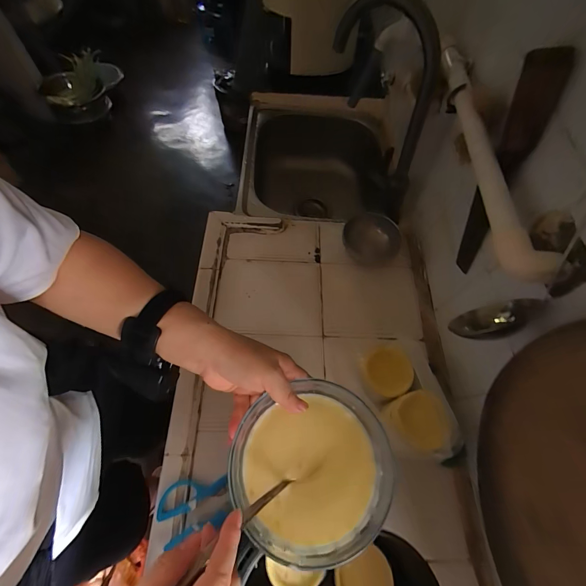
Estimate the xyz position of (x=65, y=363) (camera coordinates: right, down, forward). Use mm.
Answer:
(-243, 76, 326)

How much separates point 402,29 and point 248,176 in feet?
1.276

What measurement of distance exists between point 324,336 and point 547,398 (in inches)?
12.40

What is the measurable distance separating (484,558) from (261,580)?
0.937 ft

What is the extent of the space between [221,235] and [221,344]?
0.366 m

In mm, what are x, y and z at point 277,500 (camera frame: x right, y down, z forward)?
(-14, 189, 278)

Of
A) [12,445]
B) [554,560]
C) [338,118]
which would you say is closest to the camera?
[12,445]

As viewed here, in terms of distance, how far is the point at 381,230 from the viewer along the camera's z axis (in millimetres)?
580

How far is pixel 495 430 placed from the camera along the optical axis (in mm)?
301

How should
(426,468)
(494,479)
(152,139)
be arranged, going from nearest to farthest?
(494,479)
(426,468)
(152,139)

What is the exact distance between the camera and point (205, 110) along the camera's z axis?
1.877m

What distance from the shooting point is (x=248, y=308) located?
546 millimetres

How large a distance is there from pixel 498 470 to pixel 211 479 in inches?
13.30

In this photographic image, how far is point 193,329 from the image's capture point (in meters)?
0.281

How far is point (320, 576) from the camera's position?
352 millimetres

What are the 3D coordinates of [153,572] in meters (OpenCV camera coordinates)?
(-0.088, 0.177, 0.193)

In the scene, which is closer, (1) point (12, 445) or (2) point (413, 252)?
(1) point (12, 445)

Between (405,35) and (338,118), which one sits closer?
(405,35)

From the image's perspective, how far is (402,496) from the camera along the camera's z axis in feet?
1.478

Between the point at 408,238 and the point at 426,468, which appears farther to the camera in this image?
the point at 408,238

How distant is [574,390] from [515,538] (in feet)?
0.502

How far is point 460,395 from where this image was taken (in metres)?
0.451

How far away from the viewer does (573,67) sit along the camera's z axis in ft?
0.963
